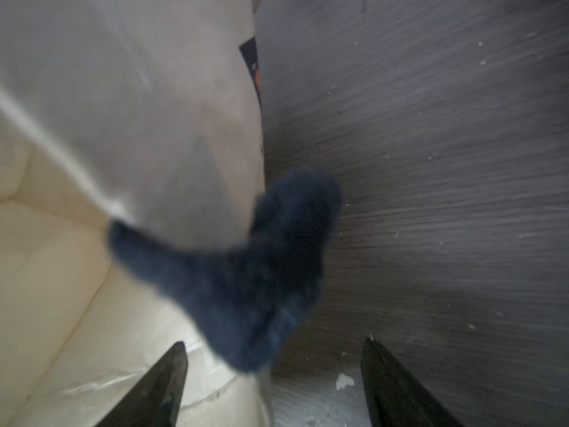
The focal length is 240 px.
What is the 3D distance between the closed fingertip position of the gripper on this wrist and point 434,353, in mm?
73

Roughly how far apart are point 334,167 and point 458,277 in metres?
0.097

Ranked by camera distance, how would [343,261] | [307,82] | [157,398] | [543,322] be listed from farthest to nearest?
[307,82], [343,261], [543,322], [157,398]

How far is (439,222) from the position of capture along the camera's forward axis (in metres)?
0.126

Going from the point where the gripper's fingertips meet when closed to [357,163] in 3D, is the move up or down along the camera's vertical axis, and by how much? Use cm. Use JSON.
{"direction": "up", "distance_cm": 8.3}

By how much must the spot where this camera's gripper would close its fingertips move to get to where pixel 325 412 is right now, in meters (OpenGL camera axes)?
(0.024, -0.048, -0.033)

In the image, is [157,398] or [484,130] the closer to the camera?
[157,398]

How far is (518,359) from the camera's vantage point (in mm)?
96

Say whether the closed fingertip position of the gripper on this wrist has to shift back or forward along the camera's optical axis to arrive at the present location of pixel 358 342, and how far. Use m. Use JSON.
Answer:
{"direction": "forward", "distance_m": 0.036}

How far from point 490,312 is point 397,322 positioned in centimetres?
3.9

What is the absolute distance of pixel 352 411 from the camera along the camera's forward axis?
12.1cm

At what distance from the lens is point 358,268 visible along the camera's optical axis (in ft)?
0.469

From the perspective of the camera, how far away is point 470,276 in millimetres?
112

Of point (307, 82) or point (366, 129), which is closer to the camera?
point (366, 129)

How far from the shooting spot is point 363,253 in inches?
5.65

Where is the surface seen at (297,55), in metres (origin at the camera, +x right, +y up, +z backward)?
(0.013, 0.152, -0.249)

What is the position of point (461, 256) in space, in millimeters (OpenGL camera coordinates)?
(85, -19, -116)

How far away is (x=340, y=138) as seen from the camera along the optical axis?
7.13 inches

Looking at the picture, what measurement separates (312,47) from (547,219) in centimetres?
22.3

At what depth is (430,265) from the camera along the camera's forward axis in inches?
4.82

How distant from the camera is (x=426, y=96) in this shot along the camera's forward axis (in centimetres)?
15.2

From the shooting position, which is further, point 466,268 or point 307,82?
point 307,82

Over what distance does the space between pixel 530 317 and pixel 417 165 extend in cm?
8.1

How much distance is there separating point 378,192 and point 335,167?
0.038m

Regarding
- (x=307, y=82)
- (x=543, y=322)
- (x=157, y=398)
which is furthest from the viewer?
(x=307, y=82)

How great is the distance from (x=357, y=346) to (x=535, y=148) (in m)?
0.123

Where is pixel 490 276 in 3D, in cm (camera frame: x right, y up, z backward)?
(9.1, -2.6, -10.8)
